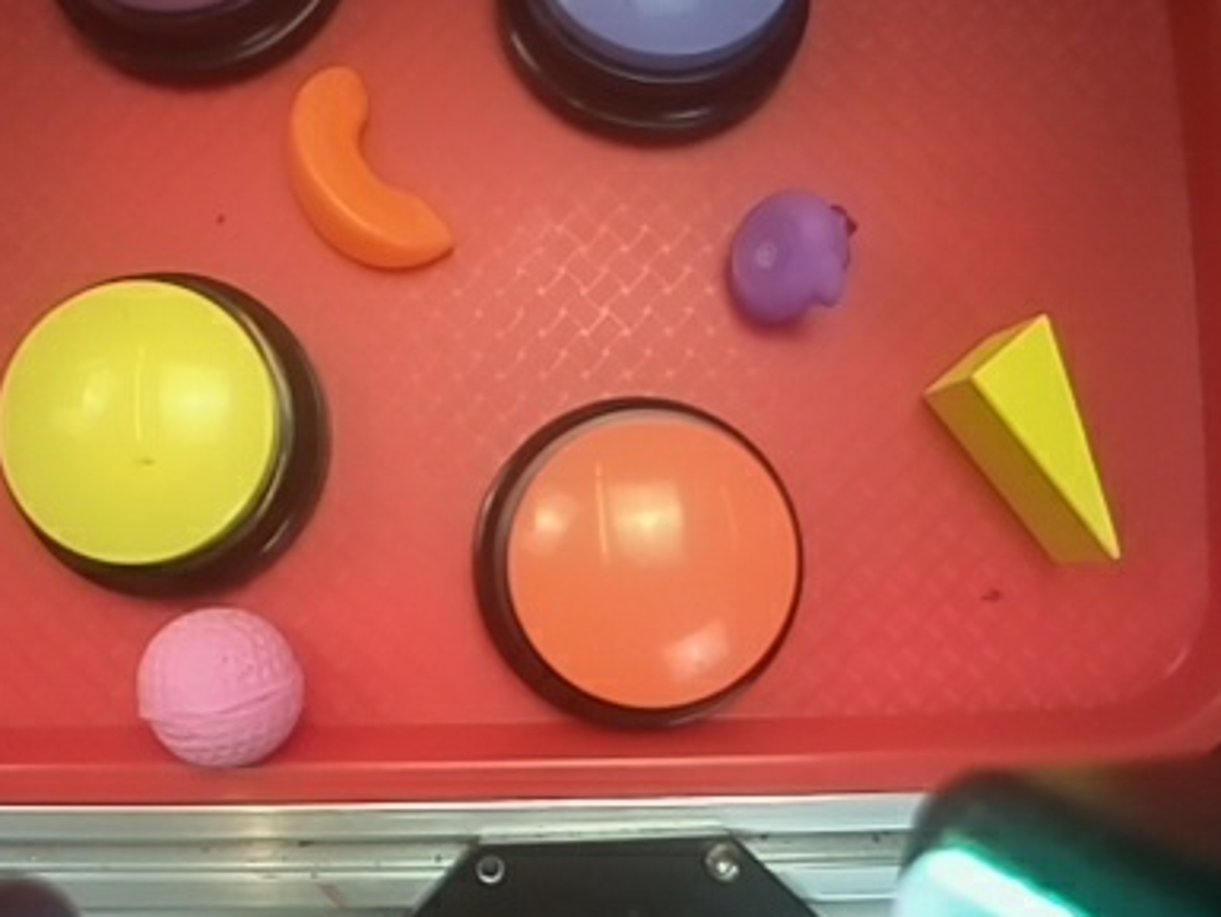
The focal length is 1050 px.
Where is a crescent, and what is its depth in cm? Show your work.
Location: (363, 172)
Endpoints: (299, 89), (405, 269)
Apparent span = √((405 − 299)² + (269 − 89)²) = 209 px
True span ≈ 5.5 cm
Distance = focal length × true span / apparent span = 1050 × 5.5 / 209 = 27.6 cm
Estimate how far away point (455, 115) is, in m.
0.29
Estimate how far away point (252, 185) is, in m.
0.29
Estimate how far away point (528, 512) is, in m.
0.25
